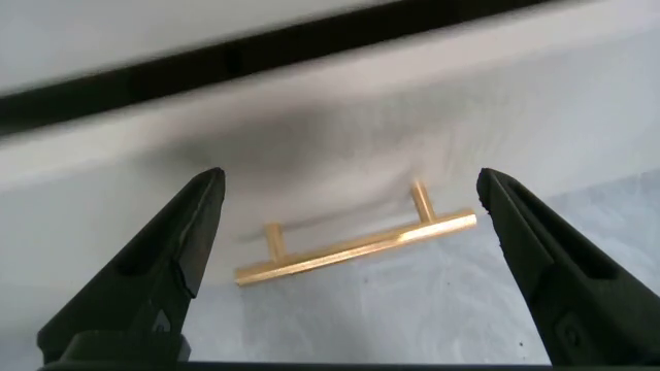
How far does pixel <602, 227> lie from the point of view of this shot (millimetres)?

627mm

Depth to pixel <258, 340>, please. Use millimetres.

647mm

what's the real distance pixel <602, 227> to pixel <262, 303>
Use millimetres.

660mm

